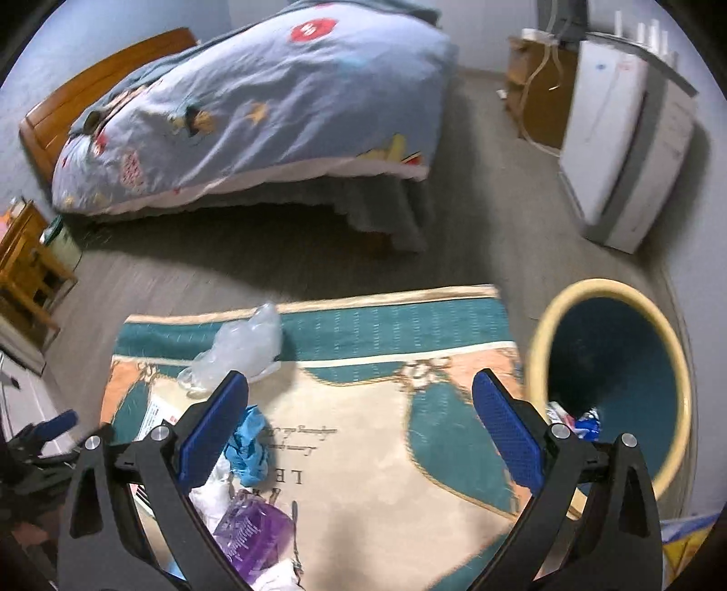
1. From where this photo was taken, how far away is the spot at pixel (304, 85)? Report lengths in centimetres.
Roughly 29.8 cm.
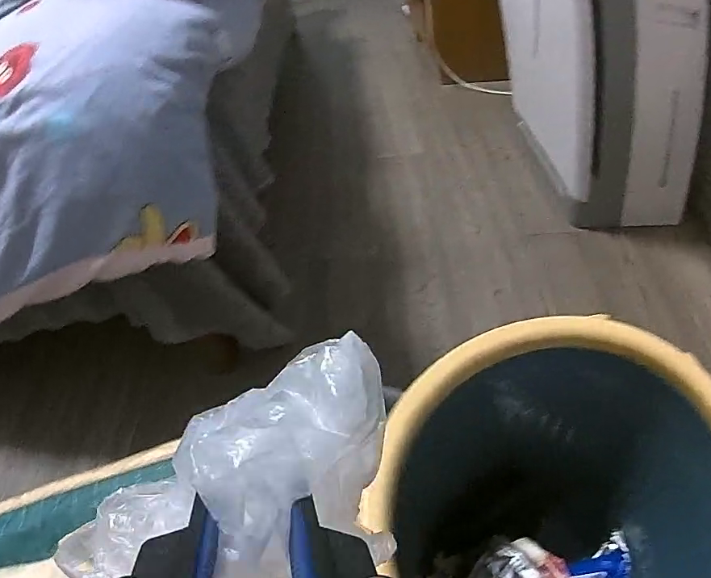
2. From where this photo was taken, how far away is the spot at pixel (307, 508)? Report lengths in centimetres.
Roughly 9.9 cm.
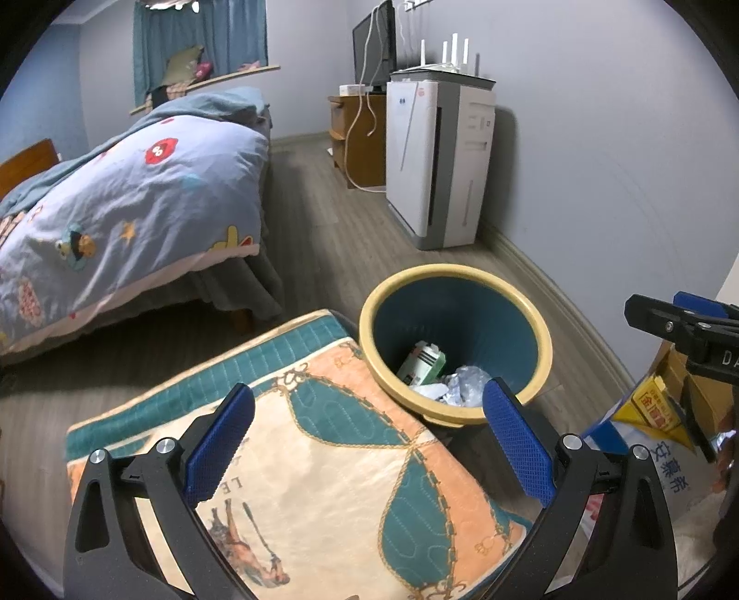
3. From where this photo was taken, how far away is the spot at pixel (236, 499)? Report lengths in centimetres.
Roughly 22.1 cm.
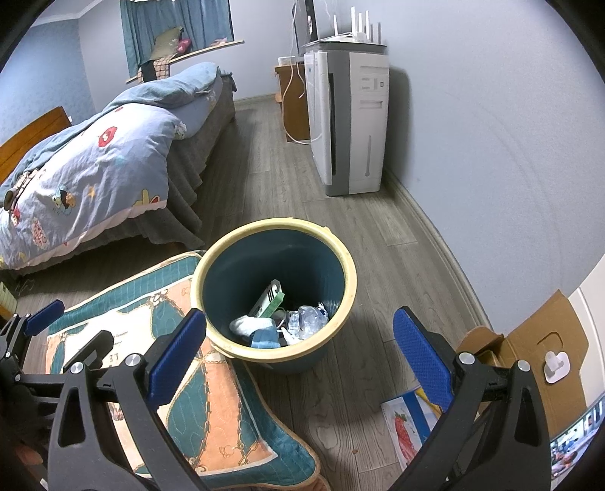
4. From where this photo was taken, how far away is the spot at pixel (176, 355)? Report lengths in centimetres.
Roughly 7.6 cm.
